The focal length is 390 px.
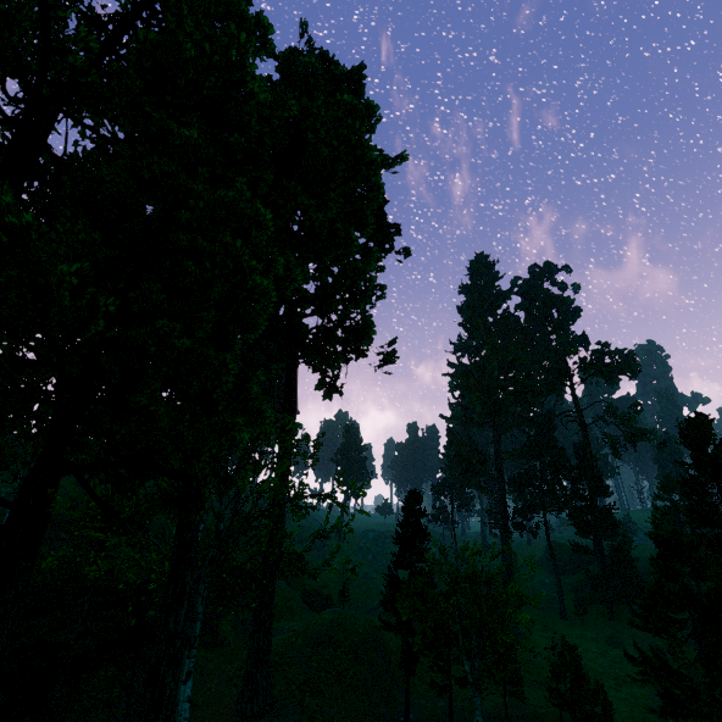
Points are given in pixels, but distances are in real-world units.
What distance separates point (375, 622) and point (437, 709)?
9.28 metres

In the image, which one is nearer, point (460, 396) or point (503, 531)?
point (503, 531)

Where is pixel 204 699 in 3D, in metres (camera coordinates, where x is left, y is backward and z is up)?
(10.53, -26.55, -22.89)

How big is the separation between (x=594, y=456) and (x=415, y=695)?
143ft

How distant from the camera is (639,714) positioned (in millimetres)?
32879

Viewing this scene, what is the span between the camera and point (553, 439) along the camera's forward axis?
214ft

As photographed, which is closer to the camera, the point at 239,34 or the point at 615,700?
the point at 239,34

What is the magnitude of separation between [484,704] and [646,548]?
55889 mm

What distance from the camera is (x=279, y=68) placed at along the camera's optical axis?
78.2 ft

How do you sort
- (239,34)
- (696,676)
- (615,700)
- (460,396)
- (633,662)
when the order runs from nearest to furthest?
1. (239,34)
2. (633,662)
3. (615,700)
4. (696,676)
5. (460,396)

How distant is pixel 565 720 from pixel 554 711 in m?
1.70

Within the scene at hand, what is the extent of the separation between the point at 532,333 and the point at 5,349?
260 feet

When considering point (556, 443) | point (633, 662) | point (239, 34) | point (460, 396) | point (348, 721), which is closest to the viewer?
point (239, 34)

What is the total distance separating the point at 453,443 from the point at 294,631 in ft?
145

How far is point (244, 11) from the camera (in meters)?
13.6

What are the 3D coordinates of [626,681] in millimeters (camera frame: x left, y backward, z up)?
(-26364, -37683, -31763)

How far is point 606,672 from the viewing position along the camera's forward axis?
39.5 m

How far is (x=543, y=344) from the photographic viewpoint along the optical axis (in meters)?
72.6

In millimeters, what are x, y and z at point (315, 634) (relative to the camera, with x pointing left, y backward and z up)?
(3661, -31797, -22355)

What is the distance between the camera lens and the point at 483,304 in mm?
78548

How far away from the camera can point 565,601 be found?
195 feet

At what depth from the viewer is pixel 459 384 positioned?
7126 centimetres

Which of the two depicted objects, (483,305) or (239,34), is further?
(483,305)
